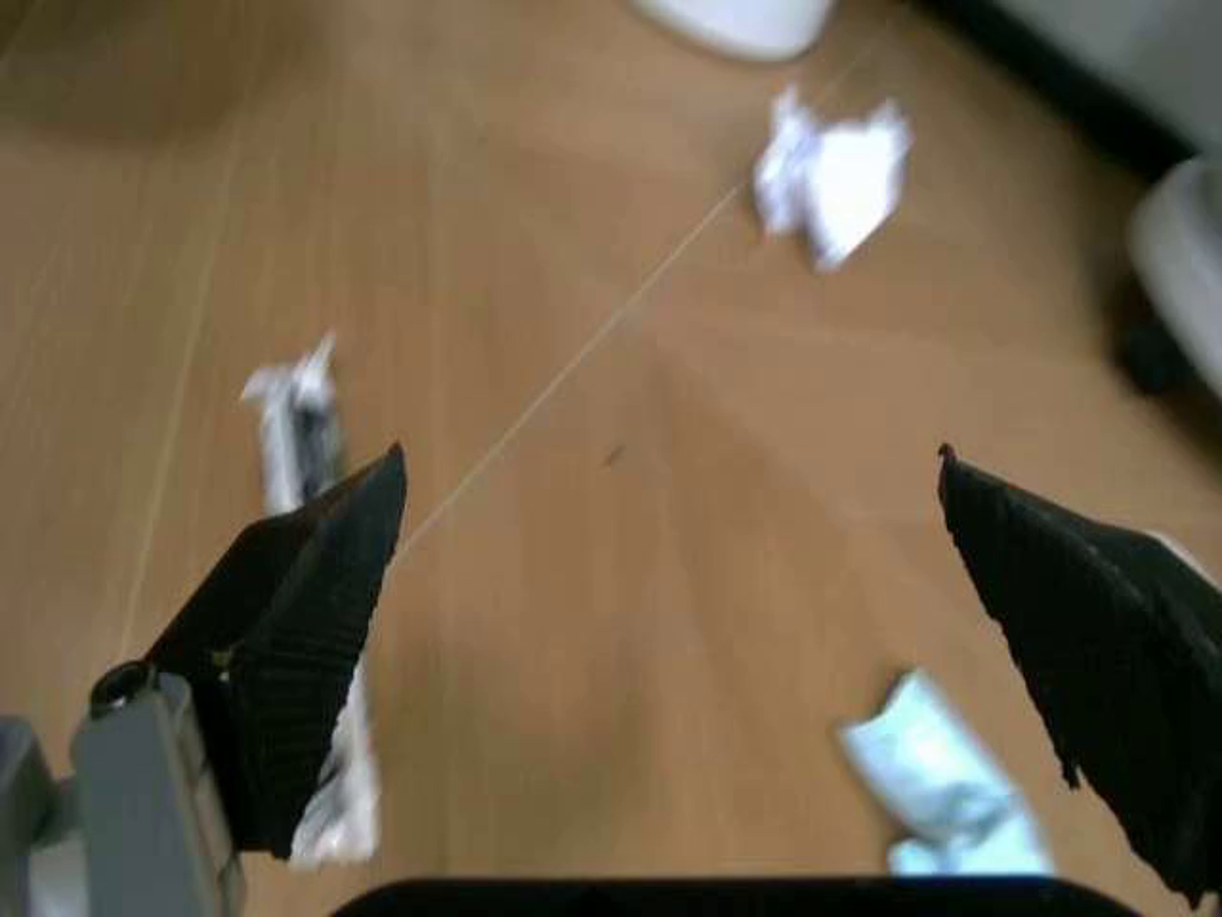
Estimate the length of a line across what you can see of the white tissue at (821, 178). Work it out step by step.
Actual size ≈ 13.6 cm
Edge pixels: (757, 166), (900, 194)
Apparent size = √((900 − 757)² + (194 − 166)²) = 146 px
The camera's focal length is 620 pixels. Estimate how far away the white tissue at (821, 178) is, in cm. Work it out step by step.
Depth = focal length × actual size ÷ apparent size = 620 × 13.6 ÷ 146 = 57.8 cm
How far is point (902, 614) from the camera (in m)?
0.415
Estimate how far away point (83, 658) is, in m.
0.279
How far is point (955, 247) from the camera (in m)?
0.647
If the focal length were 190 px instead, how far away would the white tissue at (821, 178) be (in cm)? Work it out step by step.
Depth = focal length × actual size ÷ apparent size = 190 × 13.6 ÷ 146 = 17.7 cm
